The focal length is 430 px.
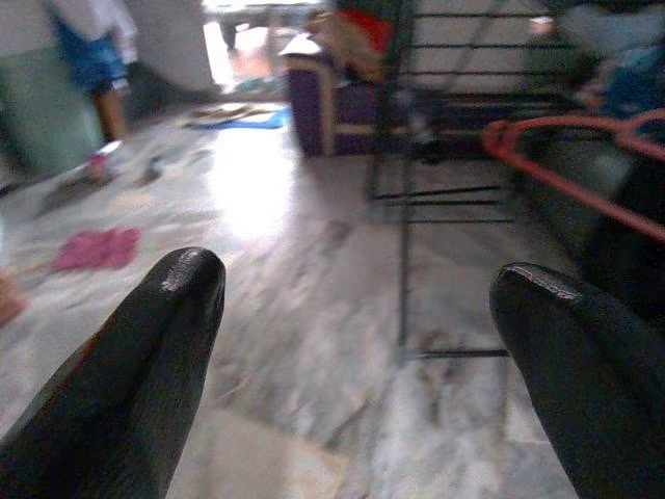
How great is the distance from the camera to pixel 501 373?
99.9cm

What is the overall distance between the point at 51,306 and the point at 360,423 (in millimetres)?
894

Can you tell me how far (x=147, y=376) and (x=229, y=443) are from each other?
89.9 centimetres

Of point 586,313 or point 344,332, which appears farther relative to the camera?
point 344,332

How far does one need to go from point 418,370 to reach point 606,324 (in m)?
0.99

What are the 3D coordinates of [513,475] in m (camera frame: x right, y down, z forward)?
(0.347, 0.440, 0.820)

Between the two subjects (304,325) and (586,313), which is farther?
(304,325)

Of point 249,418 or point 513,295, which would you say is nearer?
point 513,295

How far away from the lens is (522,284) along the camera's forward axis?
0.293 feet

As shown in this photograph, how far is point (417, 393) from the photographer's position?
95.5 centimetres

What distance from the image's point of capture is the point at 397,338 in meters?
1.08

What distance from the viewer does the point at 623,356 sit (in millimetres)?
62

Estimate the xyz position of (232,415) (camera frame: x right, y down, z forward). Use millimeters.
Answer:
(-221, 354, 904)

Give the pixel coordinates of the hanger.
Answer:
(582, 183)

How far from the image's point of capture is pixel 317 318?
113.2 cm

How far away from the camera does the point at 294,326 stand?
1.11 m

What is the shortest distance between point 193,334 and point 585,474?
0.07m

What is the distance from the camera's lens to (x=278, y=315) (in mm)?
1136
